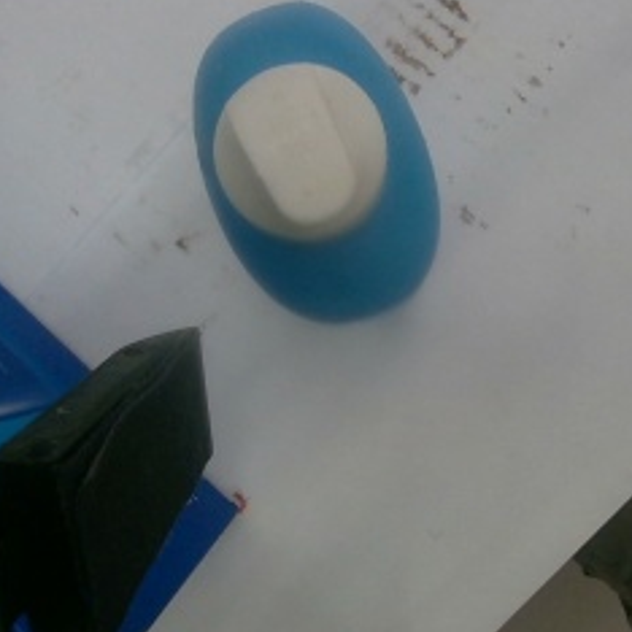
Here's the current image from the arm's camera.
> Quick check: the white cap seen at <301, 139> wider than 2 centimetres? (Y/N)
Y
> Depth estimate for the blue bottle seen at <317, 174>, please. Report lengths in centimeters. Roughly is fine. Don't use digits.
Ten centimetres
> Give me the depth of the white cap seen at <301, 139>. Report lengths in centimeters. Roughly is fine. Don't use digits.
Ten centimetres
